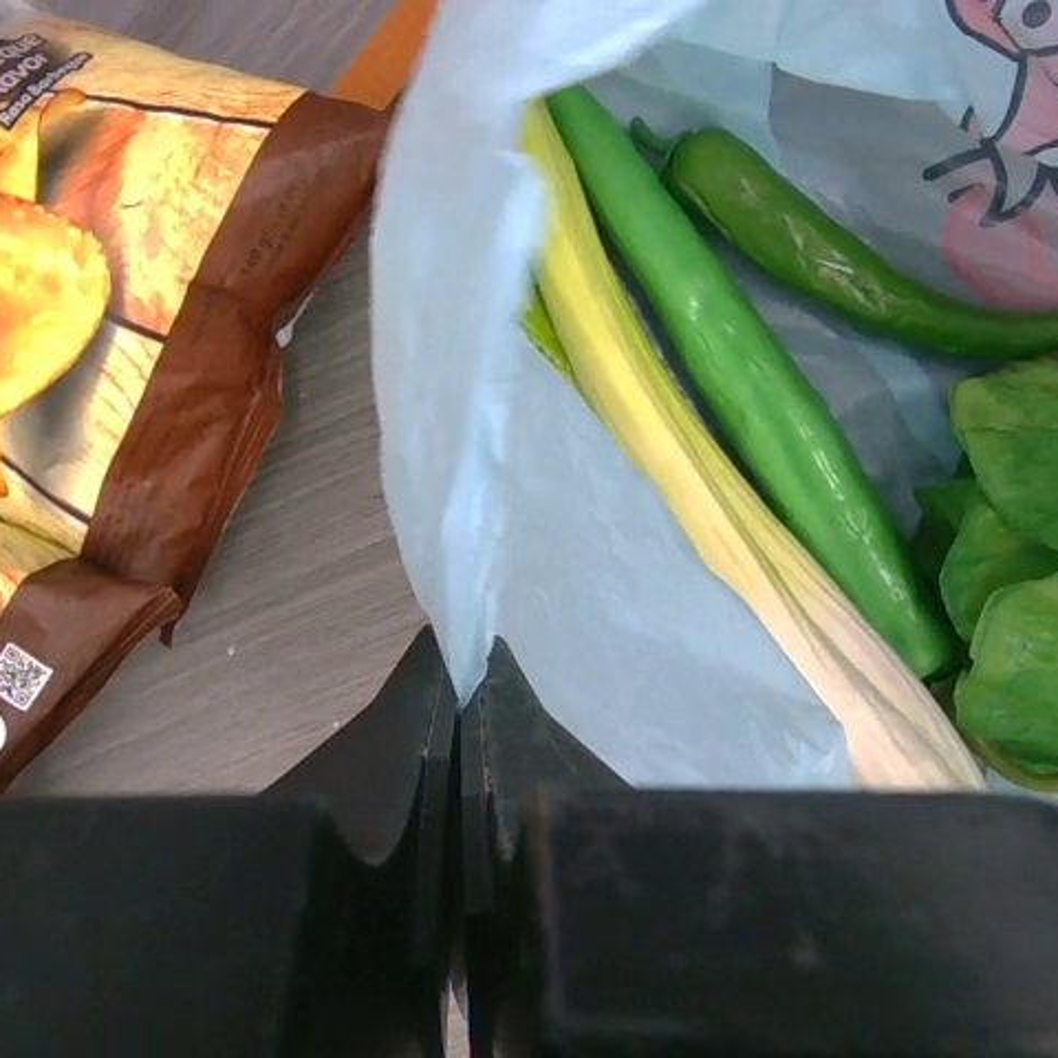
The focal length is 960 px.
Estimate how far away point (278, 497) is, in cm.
34.0
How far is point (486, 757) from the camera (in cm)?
9.2
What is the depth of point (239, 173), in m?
0.257
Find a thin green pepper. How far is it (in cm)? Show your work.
Pixel: (763, 402)
Edge pixels: (707, 407), (786, 354)
Size in pixels = sqrt((786 - 707)^2 + (407 - 354)^2) = 95 px
True size: about 2.8 cm
Depth = focal length * true size / size in pixels = 960 * 2.8 / 95 = 28.3 cm
